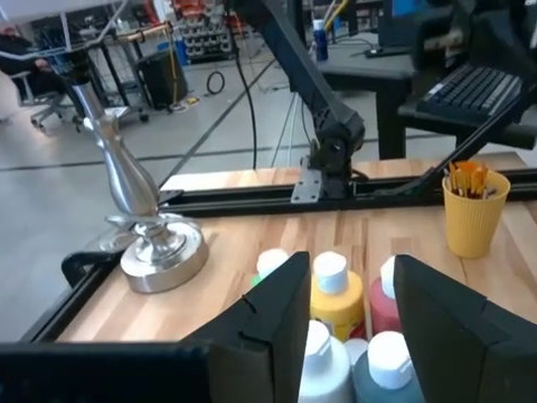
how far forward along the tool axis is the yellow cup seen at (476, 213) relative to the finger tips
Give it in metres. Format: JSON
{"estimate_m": 0.326}

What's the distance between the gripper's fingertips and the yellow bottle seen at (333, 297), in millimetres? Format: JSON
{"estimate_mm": 195}

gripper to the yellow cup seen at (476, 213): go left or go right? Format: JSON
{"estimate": "right"}

